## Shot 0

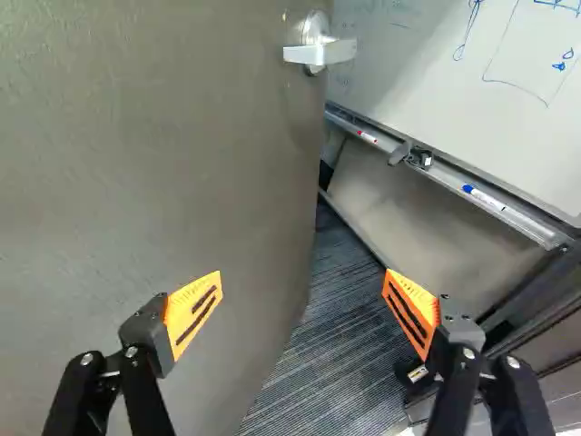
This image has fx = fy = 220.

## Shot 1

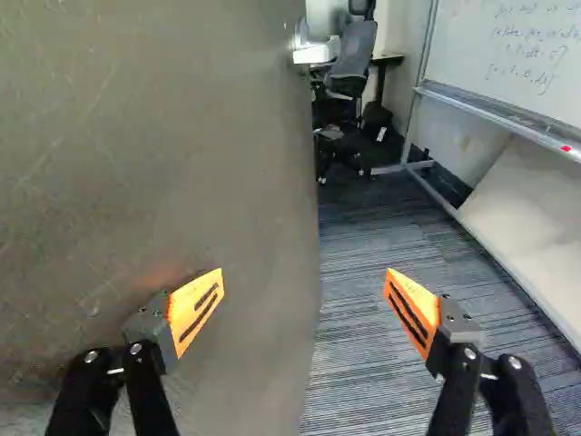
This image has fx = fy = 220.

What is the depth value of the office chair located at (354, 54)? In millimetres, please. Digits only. 1501
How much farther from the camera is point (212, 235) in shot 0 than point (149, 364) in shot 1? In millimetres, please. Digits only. 209
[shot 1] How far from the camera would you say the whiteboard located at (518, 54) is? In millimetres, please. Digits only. 787
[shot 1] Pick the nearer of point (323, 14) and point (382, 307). point (382, 307)
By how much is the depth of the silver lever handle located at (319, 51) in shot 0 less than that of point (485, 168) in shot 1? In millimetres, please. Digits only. 1037
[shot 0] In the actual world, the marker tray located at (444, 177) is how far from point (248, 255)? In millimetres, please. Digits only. 680
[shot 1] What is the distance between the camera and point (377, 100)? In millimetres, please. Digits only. 2579
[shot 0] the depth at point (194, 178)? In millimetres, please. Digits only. 250
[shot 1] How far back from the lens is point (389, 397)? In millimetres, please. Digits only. 780
